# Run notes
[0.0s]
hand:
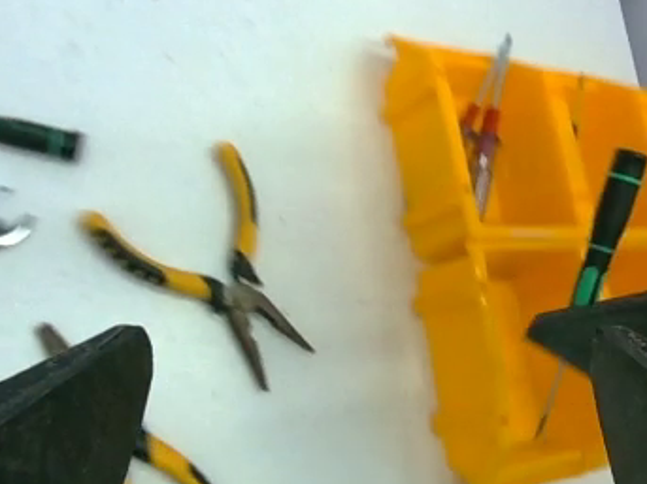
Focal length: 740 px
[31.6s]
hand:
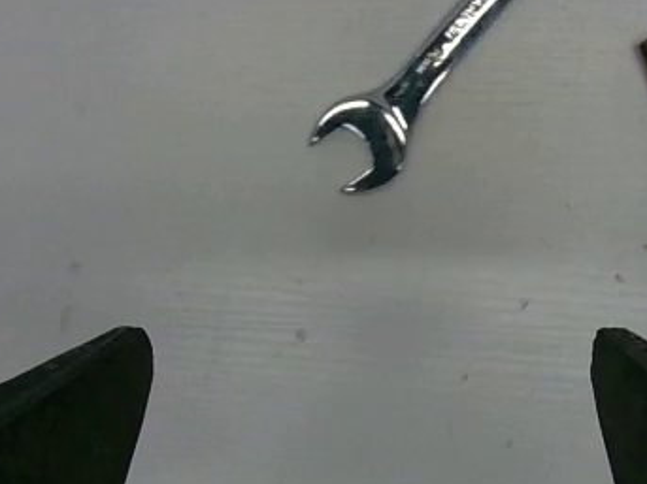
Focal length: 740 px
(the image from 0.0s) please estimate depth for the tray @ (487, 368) It's about 47.2 centimeters away.
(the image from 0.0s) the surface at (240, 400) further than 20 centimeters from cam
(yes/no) yes
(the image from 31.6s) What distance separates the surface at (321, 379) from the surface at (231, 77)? My estimate is 11.8 centimeters.
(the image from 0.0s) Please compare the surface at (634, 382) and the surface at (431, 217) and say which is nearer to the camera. Looks like the surface at (634, 382).
